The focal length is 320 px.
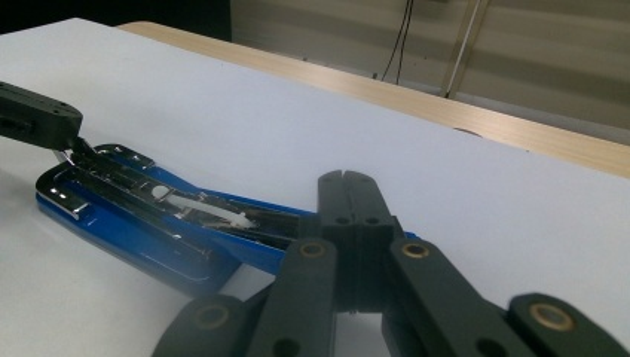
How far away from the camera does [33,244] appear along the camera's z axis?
0.17m

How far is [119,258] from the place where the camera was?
0.17 metres

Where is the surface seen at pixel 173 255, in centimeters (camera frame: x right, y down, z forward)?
(-6.9, 3.8, 15.6)

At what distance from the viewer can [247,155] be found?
23.7cm

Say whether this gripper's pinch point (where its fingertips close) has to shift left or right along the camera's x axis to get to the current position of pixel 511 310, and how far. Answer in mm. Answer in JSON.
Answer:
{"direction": "right", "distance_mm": 23}

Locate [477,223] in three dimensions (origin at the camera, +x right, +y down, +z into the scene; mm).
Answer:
(99, 28, 195)

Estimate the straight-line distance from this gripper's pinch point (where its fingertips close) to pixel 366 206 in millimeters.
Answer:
26

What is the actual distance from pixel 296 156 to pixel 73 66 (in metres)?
0.28

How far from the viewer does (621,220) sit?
0.20 metres

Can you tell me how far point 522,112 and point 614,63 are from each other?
290 mm

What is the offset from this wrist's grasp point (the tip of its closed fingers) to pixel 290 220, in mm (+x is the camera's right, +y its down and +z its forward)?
(-19, 11, 18)

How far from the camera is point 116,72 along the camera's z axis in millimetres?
335

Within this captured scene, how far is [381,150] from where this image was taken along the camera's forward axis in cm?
24.8

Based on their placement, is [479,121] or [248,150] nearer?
[248,150]

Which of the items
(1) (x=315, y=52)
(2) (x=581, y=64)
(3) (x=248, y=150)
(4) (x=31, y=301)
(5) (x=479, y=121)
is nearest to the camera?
(4) (x=31, y=301)

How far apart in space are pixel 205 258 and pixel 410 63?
135.5 centimetres

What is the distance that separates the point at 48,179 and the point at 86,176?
0.088 ft

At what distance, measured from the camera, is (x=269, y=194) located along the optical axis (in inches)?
8.16

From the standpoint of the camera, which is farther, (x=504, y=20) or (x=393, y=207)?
(x=504, y=20)

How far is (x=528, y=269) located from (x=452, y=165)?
0.293ft

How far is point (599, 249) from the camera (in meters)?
0.18

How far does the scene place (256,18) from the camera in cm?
147.5

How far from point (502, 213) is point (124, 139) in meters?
0.27

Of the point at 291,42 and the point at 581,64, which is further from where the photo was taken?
the point at 291,42

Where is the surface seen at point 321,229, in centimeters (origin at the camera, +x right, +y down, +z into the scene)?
(0.2, 1.3, 7.9)

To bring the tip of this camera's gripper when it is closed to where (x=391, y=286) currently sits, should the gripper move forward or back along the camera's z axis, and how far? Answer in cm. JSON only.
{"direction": "back", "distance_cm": 4.2}

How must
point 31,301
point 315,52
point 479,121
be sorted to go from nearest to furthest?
point 31,301, point 479,121, point 315,52
